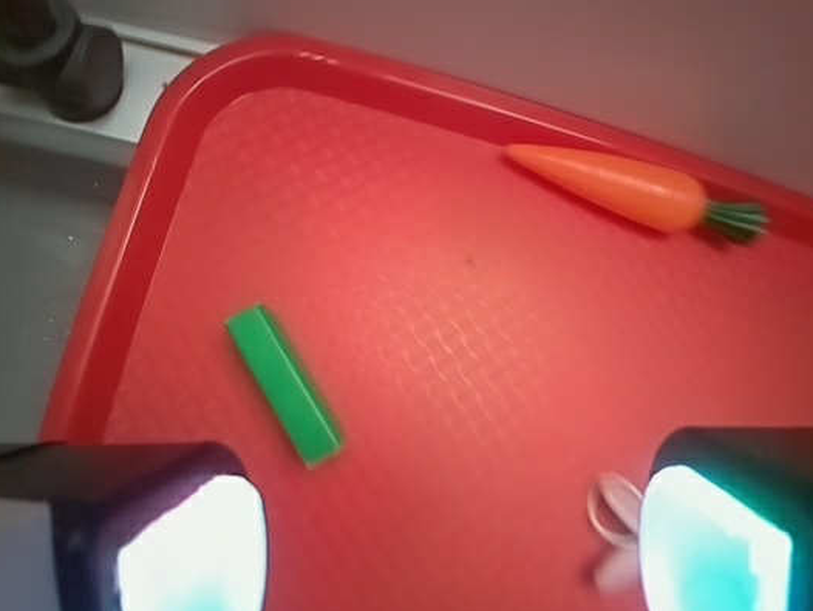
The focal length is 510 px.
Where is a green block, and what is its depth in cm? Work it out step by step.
Location: (269, 354)
Opposite edges: (244, 311), (327, 456)
Span in pixels = √((327 − 244)² + (456 − 311)²) = 167 px
Actual span ≈ 6.2 cm
Depth = focal length × actual span / span in pixels = 510 × 6.2 / 167 = 18.9 cm
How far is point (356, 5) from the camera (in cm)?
20.4
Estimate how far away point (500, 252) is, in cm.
23.5
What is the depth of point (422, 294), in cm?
22.7
